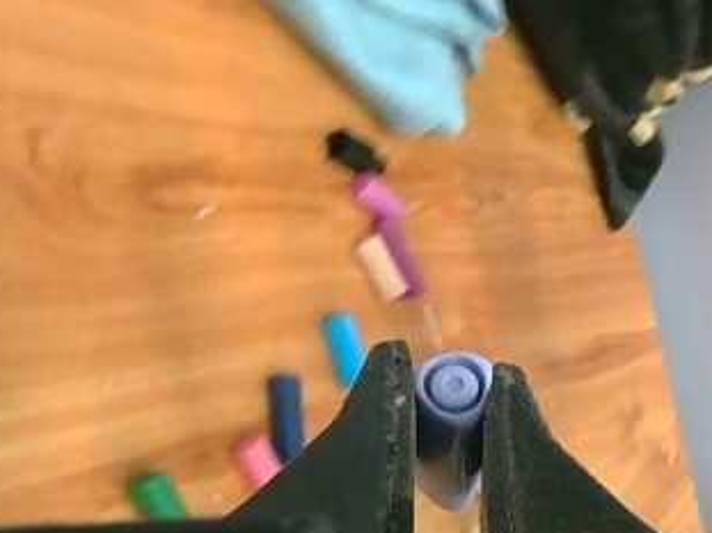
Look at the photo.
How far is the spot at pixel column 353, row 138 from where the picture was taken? About 41.1 centimetres.
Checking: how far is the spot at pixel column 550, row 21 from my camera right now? It's 60.1 centimetres away.
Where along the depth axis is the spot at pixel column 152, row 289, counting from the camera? Roughly 30.9 centimetres.
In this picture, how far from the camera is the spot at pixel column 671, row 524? About 68.1 centimetres.
